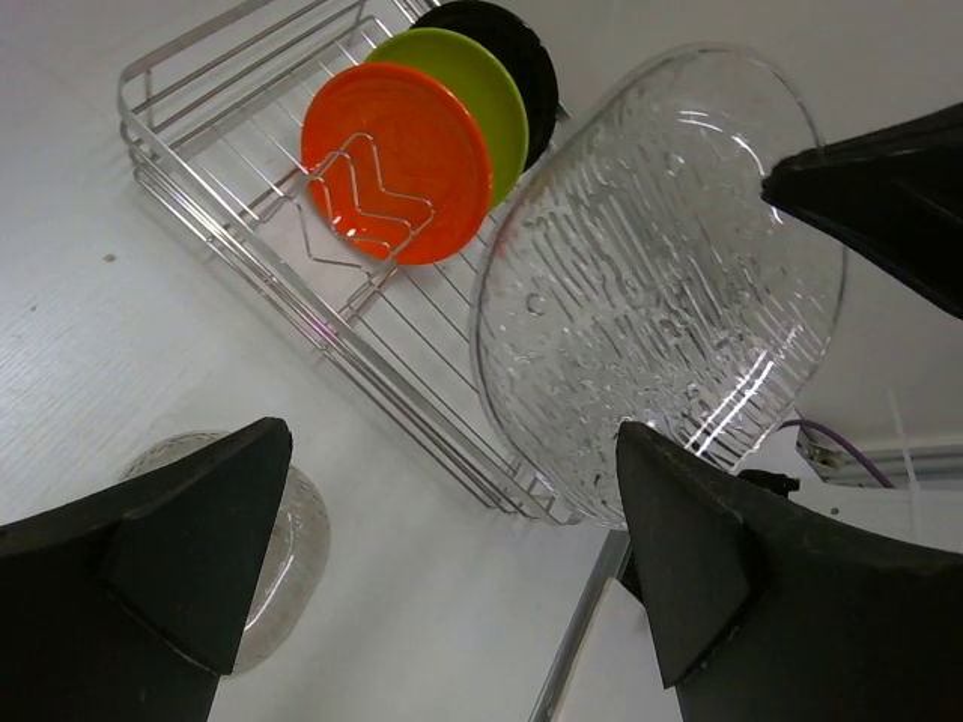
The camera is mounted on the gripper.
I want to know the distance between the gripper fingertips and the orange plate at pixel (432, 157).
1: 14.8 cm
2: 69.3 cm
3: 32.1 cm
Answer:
3
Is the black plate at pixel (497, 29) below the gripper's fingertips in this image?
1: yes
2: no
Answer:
2
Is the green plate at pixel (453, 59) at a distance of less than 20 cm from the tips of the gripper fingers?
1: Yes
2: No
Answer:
2
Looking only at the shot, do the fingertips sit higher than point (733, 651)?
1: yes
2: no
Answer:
1
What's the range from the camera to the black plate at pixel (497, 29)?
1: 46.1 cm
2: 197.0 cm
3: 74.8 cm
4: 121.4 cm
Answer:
1
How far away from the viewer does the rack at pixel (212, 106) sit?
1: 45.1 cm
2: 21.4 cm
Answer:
1
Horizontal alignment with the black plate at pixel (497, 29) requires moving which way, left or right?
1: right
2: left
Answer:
1
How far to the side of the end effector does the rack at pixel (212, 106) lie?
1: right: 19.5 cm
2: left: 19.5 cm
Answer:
2
